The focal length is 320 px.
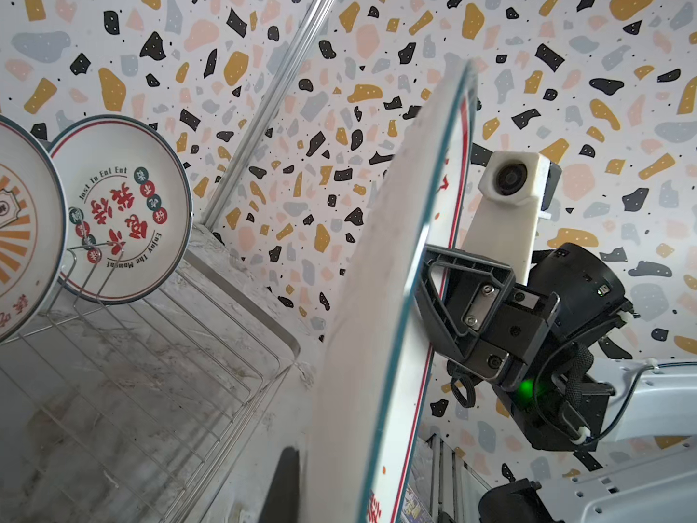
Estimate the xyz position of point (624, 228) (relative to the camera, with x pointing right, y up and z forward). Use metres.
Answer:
(0.493, 0.052, 0.662)

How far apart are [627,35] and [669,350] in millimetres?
524

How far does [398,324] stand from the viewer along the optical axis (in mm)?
68

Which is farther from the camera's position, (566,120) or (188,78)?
(566,120)

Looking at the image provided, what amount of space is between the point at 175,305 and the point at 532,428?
0.46m

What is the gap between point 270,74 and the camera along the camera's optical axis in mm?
757

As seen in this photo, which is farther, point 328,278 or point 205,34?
point 328,278

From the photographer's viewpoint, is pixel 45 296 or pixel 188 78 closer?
pixel 45 296

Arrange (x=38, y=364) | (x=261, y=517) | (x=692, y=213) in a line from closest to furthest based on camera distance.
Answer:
(x=261, y=517), (x=38, y=364), (x=692, y=213)

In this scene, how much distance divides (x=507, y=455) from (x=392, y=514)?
659mm

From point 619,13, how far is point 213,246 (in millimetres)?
874

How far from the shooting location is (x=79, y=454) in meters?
0.23

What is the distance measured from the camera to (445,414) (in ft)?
2.37

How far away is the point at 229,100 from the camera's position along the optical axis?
0.69 metres

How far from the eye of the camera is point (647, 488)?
34.4 cm

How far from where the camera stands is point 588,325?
280 millimetres

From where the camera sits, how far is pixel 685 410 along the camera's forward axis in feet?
1.02

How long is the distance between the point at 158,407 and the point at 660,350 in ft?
2.67

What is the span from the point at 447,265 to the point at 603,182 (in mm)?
640

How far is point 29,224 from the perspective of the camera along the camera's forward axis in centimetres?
22.0

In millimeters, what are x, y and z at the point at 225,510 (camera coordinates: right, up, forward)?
(-116, -220, 280)

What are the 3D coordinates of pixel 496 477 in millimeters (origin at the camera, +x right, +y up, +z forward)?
(306, -425, 698)

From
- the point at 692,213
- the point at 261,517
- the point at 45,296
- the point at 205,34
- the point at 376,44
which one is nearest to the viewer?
the point at 261,517
